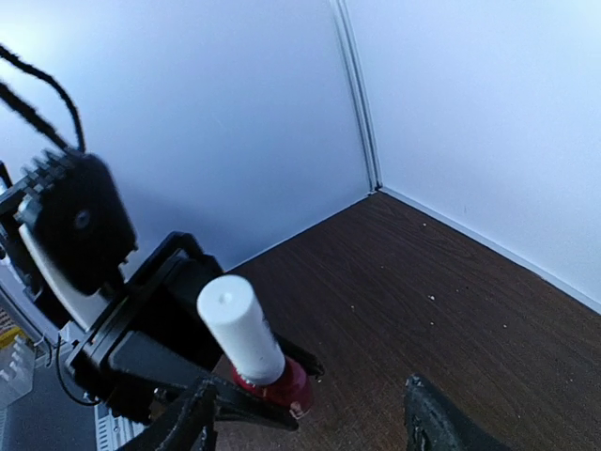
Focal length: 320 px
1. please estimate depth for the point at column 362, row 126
0.808 m
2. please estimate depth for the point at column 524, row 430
0.281 m
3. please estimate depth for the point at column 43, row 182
0.076 m
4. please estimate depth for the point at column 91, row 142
0.524 m
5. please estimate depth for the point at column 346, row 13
0.651 m
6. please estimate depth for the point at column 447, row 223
0.667 m
